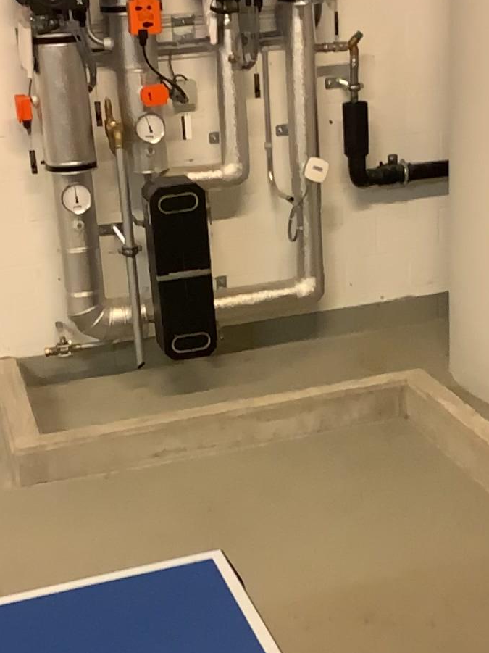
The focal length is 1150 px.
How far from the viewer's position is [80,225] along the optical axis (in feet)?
12.9

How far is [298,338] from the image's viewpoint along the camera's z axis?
14.1ft

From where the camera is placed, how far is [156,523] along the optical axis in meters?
3.16

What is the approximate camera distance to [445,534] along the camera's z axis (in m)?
3.01

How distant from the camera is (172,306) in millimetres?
3815

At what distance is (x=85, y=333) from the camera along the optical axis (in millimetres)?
4080

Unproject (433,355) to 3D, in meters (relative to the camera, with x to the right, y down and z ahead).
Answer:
(0.69, 0.10, 4.17)

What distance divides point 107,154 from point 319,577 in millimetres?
1659

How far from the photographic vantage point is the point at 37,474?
3403 millimetres

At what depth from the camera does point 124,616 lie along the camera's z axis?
140 cm

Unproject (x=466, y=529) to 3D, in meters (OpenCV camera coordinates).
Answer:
(0.58, 0.53, 3.03)

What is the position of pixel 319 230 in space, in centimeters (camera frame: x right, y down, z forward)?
(28, -36, 434)

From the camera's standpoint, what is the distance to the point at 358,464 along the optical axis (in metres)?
3.42
